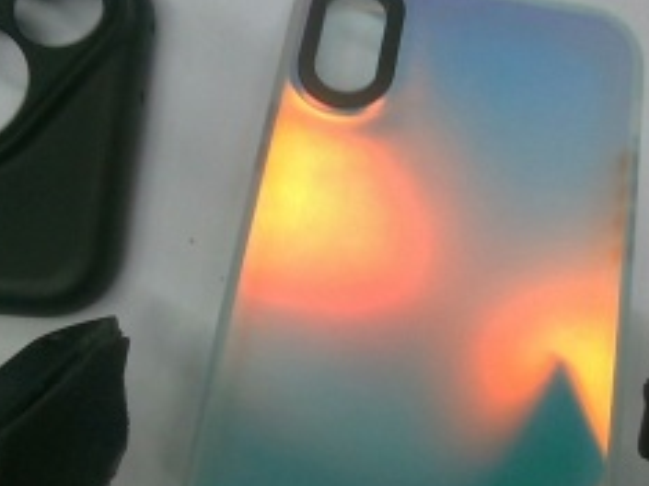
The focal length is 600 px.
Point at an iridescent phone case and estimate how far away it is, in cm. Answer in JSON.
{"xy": [429, 329], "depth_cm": 12.0}
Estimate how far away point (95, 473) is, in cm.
8.0
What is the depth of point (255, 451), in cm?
11.3
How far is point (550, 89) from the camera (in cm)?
13.2
